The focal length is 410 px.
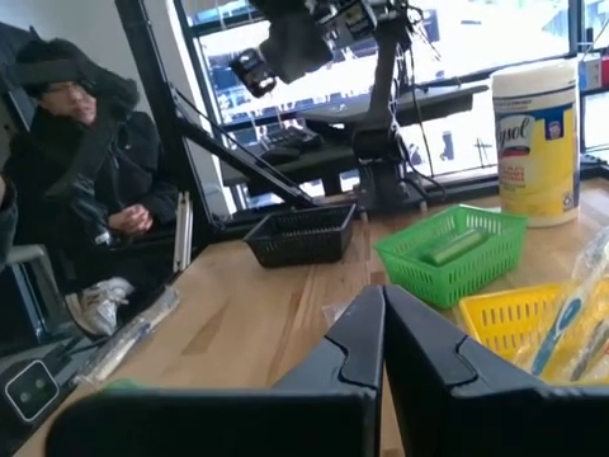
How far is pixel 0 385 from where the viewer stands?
1.289 ft

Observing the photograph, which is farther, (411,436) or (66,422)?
(411,436)

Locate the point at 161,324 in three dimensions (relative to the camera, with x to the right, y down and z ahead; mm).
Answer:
(-179, 122, 544)

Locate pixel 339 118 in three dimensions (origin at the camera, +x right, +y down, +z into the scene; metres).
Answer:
(0.101, -0.311, 1.169)

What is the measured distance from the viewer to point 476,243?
456 mm

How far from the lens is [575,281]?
0.305 m

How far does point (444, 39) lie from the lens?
3.287m

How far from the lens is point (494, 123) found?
0.542 meters

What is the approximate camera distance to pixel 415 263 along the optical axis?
422 mm

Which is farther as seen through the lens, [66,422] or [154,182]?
[154,182]

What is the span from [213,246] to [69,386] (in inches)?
14.49

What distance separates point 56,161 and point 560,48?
137.81 inches

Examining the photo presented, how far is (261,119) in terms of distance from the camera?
11.485ft

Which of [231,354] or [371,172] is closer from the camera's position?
[231,354]

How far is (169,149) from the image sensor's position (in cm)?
75.0

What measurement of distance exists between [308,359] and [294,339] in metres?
0.383

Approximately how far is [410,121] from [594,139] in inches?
105.49

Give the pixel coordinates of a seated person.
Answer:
(74, 165)
